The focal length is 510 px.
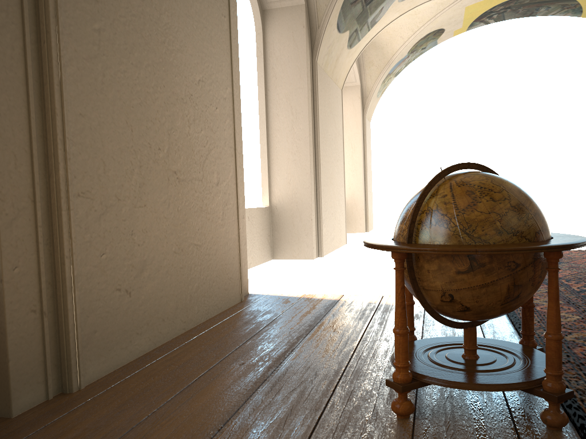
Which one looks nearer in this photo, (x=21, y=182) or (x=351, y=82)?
(x=21, y=182)

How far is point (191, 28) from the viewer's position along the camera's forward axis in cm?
524

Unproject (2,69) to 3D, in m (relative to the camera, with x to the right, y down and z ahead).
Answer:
(-1.74, -0.96, 3.03)

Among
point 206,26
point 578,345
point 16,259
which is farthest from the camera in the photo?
point 206,26

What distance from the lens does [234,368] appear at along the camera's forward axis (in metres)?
3.83

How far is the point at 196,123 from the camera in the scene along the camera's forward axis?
5.30 metres

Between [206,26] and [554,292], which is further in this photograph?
[206,26]

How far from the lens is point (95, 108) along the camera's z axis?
3720 millimetres

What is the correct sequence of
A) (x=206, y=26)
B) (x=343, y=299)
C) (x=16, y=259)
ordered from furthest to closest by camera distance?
(x=343, y=299)
(x=206, y=26)
(x=16, y=259)

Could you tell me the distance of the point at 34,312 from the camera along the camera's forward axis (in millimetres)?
3241

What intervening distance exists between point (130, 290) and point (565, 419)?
10.3 feet

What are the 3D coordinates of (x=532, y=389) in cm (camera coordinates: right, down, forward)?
(128, 85, 271)

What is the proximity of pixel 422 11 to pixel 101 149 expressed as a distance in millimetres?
14405

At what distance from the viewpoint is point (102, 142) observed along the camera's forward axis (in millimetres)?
3791

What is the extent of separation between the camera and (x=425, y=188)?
9.54ft

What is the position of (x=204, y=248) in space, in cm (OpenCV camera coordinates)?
(-95, 20, 542)

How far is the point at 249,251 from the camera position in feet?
31.3

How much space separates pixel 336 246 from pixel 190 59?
8021 millimetres

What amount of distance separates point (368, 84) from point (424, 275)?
53.0 feet

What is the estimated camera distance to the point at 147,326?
4340 mm

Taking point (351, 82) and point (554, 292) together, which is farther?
point (351, 82)

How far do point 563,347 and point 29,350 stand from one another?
12.6ft

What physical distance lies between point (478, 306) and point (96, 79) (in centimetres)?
306
